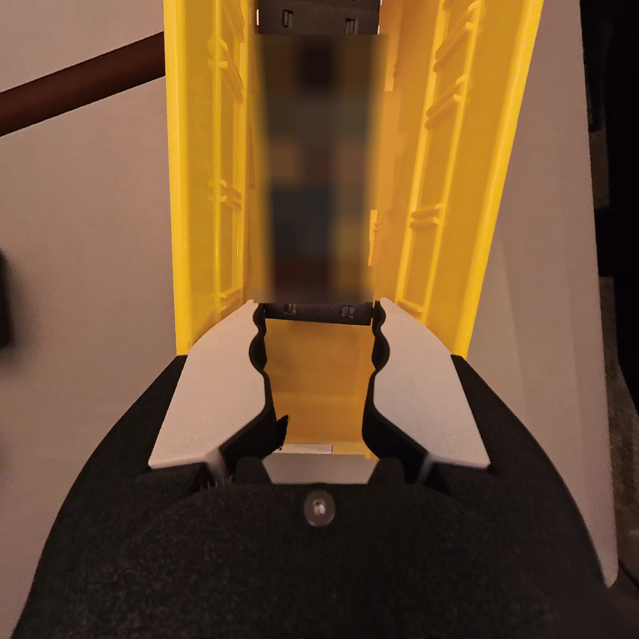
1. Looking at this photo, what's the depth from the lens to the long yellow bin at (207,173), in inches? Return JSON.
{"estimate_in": 3.9}
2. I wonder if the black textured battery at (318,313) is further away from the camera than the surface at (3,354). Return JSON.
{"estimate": false}
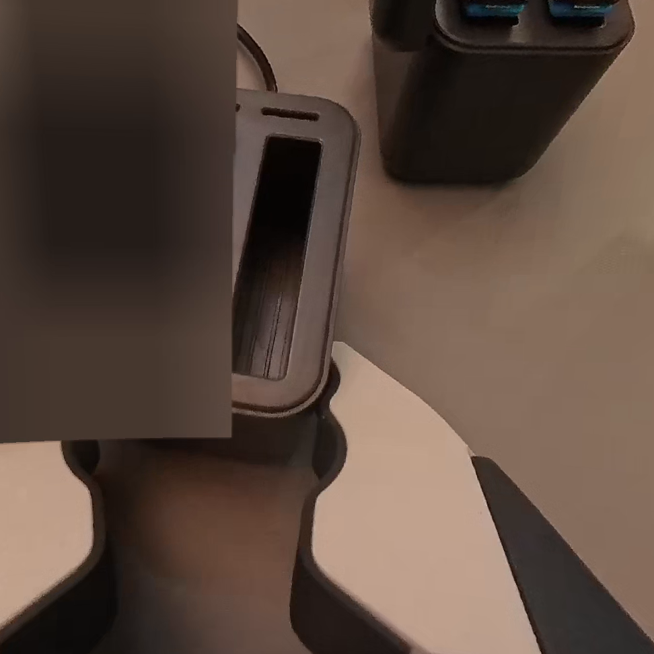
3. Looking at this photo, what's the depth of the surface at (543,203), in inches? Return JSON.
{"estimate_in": 7.6}
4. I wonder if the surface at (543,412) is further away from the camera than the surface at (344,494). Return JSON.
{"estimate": true}
